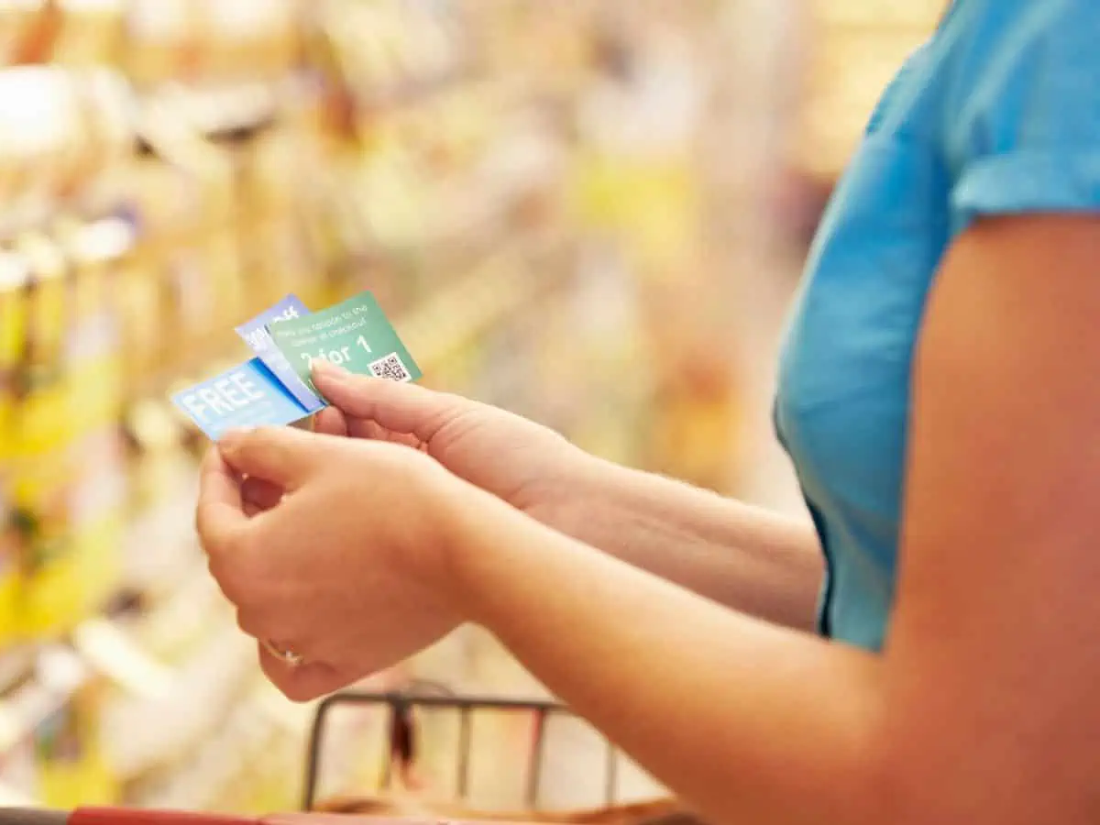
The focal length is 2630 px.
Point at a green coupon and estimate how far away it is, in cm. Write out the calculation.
Position in the image: (346, 341)
Edge pixels: (270, 329), (417, 363)
Size in pixels = √((417 - 270)² + (363 - 329)²) = 151 px
Actual size ≈ 8.4 cm
Depth = focal length × actual size / size in pixels = 2630 × 8.4 / 151 = 146.3 cm
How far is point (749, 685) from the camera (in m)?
1.14
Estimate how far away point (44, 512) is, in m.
2.35
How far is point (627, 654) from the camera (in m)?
1.15
